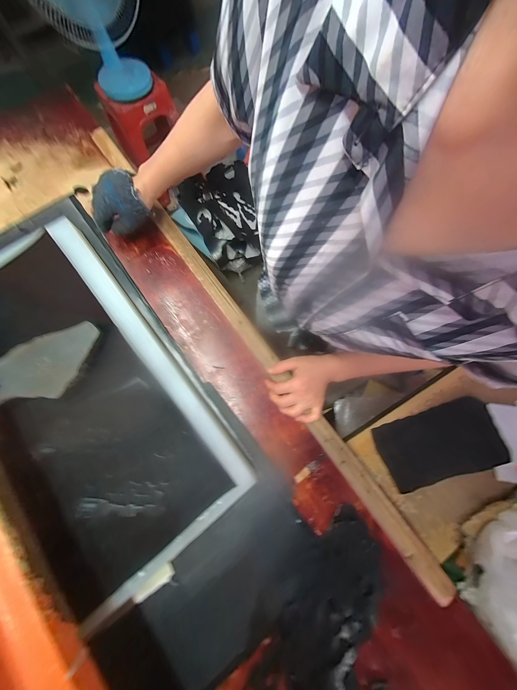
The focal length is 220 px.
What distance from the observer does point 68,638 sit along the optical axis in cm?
23.3

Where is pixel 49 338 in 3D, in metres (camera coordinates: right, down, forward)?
(-0.335, -0.011, 0.350)

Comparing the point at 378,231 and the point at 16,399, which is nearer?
the point at 378,231

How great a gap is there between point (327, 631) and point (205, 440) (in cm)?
33.8

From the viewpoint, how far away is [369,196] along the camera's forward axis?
139 millimetres

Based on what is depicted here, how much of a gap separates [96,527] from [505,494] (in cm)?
85.4

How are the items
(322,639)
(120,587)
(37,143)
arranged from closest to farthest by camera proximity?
(120,587) → (322,639) → (37,143)

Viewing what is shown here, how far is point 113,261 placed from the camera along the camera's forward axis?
1.485ft

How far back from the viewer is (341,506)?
38.0cm

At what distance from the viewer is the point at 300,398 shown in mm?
371

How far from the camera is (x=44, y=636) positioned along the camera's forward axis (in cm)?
22.3

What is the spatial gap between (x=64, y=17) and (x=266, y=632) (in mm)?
1953

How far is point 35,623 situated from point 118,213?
55.3 cm

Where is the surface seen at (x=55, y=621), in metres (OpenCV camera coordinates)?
(-0.216, 0.293, 0.232)

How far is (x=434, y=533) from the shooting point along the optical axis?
52.9 cm

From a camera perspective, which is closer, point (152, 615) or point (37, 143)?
point (152, 615)

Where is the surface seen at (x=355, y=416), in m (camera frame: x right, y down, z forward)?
(0.424, 0.310, 0.953)

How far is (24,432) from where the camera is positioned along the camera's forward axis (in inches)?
13.05

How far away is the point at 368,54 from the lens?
0.111m

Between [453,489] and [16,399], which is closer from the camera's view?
[16,399]

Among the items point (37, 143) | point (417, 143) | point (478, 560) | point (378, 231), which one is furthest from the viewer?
point (37, 143)

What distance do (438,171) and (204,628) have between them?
0.574 m

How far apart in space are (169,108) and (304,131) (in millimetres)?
1650
